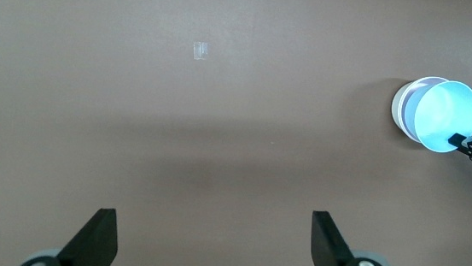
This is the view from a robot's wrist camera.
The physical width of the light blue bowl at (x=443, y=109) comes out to 4.8 inches.
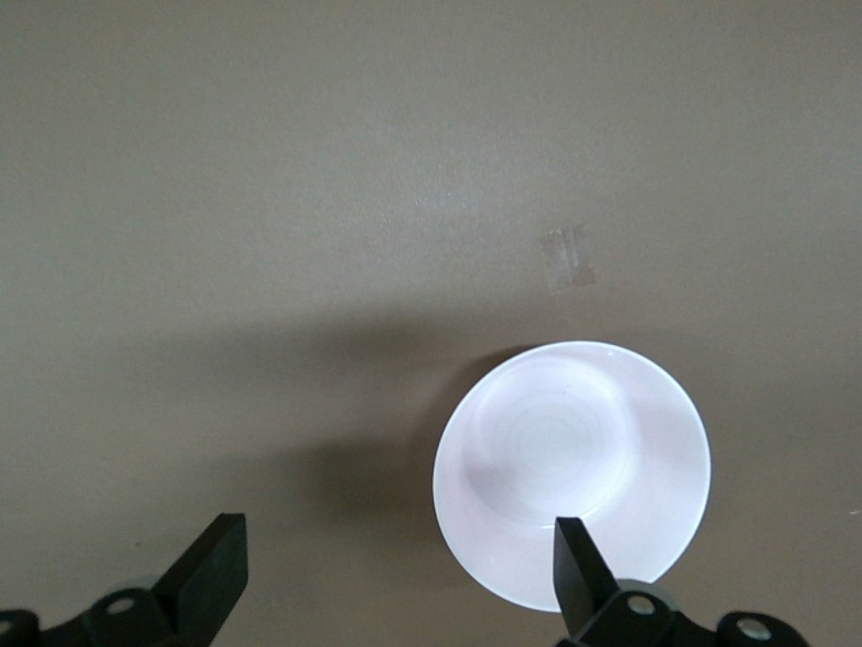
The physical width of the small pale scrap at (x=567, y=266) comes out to 0.8 inches.
